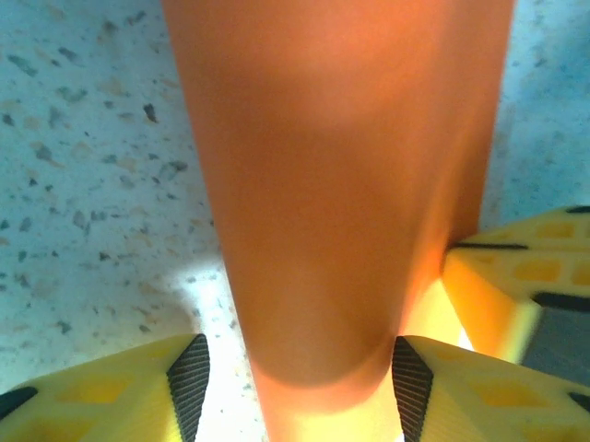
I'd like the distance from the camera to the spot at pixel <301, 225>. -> About 3.4 in
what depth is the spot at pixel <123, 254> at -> About 3.1 in
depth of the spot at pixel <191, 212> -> About 3.2 in
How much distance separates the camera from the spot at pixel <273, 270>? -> About 3.6 in
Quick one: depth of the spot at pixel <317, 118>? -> About 3.0 in
